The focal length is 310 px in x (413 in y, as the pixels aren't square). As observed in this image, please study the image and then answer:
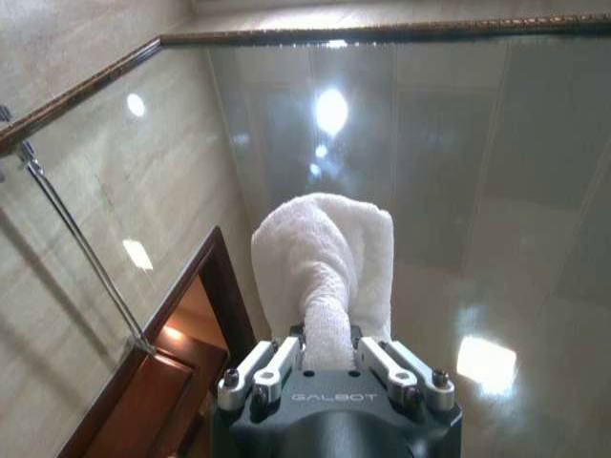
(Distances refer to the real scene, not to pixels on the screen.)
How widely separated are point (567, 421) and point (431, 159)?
3.808 feet

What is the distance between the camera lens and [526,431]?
1.528 m

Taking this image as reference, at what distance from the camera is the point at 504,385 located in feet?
4.705

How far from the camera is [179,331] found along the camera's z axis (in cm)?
196.4

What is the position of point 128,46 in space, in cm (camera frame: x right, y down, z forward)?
(-54.2, -42.4, 92.9)

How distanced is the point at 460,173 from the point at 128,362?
4.024 feet

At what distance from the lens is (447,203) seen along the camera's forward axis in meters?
1.117

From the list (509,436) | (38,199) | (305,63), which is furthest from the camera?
(509,436)

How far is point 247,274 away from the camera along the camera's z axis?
1618 millimetres

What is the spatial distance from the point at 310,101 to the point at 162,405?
144.6 centimetres

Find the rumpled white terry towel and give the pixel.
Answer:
(325,259)

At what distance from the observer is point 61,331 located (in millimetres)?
856

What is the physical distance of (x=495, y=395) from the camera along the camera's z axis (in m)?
1.489

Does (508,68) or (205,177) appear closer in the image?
(508,68)

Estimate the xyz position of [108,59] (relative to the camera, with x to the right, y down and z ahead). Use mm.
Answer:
(-568, -371, 875)

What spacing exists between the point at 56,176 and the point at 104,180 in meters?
0.124

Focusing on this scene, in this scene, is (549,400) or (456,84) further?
(549,400)

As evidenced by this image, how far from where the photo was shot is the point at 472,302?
1282mm
